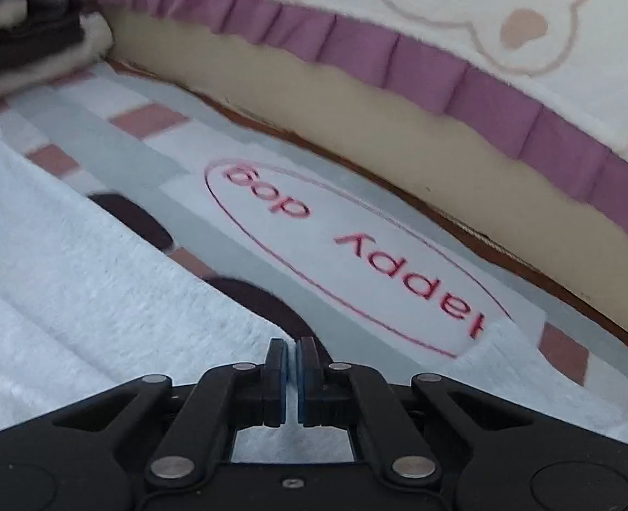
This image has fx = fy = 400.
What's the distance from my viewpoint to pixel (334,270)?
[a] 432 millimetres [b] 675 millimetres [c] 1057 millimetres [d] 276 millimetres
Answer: [d] 276 millimetres
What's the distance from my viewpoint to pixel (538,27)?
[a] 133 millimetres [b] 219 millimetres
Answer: [b] 219 millimetres
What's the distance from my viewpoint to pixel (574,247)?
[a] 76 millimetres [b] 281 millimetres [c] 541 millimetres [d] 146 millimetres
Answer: [b] 281 millimetres
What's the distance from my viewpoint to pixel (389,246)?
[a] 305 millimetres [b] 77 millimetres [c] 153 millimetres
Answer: [a] 305 millimetres
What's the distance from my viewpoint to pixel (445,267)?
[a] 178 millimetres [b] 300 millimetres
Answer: [b] 300 millimetres
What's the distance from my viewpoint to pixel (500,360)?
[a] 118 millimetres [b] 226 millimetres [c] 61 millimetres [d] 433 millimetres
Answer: [b] 226 millimetres
